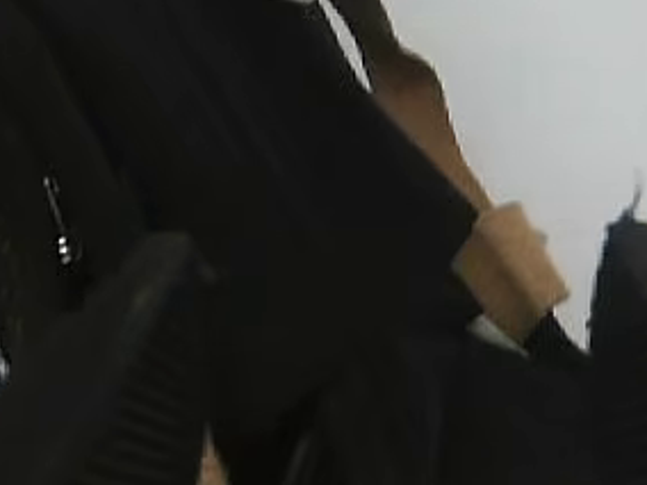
What depth would a depth sensor at the camera report for point (522, 356) in meters? Reply in plain English. It's about 0.27 metres away.
Give the depth of point (112, 479) relative to the camera. Use meters. Reply in plain English. That's 0.09 metres.
What's the spatial distance between point (522, 356) and point (552, 96) in meters? Reply in plain English. My estimate is 0.23 metres.
